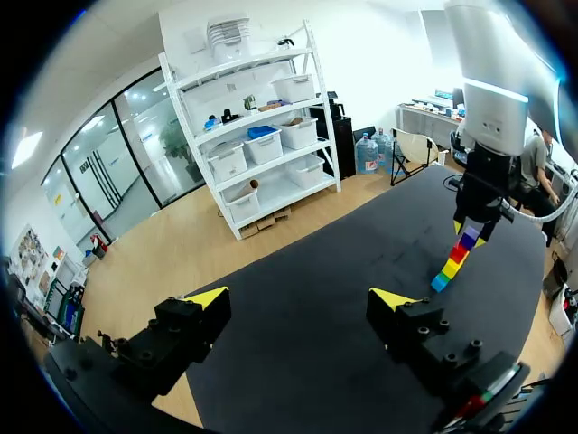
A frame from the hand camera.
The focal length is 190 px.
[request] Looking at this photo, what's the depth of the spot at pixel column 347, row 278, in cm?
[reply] ~41.2cm
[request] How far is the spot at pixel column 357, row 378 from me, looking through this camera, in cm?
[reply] ~24.0cm
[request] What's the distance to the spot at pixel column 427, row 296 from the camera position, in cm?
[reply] ~32.0cm
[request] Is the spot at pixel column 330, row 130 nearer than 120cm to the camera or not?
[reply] No
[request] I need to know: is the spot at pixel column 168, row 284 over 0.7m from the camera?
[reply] Yes
